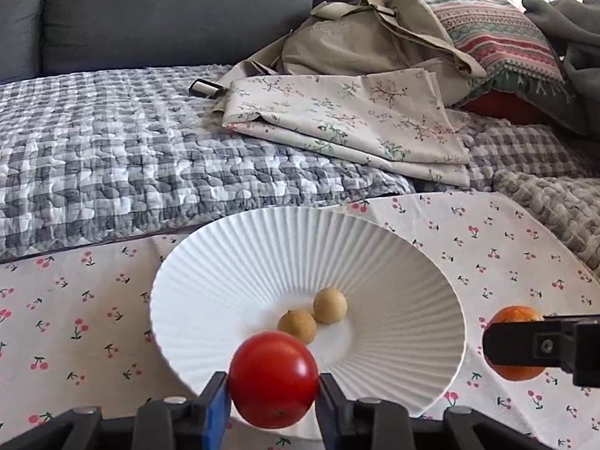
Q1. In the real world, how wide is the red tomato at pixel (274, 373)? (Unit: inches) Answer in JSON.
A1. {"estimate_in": 1.2}

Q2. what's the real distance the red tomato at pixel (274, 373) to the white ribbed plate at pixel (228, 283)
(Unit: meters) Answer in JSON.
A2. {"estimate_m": 0.177}

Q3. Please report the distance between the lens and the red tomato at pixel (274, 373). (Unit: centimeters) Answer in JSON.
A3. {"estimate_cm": 13.8}

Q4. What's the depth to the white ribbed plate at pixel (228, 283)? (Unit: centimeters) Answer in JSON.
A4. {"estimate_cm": 30.9}

